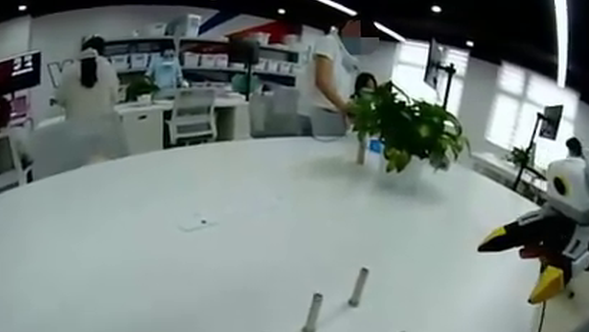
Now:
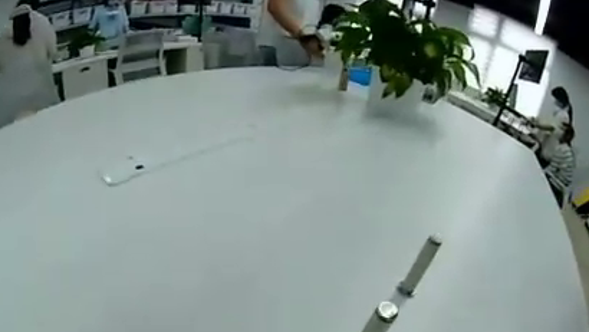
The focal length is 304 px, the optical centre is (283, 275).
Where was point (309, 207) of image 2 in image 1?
[309, 253]
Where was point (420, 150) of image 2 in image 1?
[409, 215]
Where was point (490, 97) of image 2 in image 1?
[516, 156]
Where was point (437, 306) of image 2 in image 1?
[376, 311]
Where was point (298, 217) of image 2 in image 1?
[300, 258]
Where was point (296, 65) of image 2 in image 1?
[330, 135]
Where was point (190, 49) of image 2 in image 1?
[238, 108]
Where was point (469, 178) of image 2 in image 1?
[445, 236]
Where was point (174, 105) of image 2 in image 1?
[227, 173]
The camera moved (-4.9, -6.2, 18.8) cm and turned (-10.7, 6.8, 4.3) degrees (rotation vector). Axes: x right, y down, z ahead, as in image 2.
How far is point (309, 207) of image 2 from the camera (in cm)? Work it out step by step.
In image 1: (309, 253)
Lens distortion: small
With the camera's turn undone = (309, 253) rotated by (10.7, -6.8, -4.3) degrees = (269, 194)
Parallax in x = 269 - 309 = -40 px
Pixels from centre = 269 - 283 = -14 px
Depth = (focal length × move right - pixels from centre × move ahead) / parallax = (304 × (-4.9) - (-14) × 18.8) / (-40) = (-1489.6 - (-263.2)) / (-40) = -1226.4 / (-40) = 30.7 cm
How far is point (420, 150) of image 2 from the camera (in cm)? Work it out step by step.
In image 1: (409, 215)
Lens distortion: too large to triangulate
Depth by eye ≈ 51.7 cm
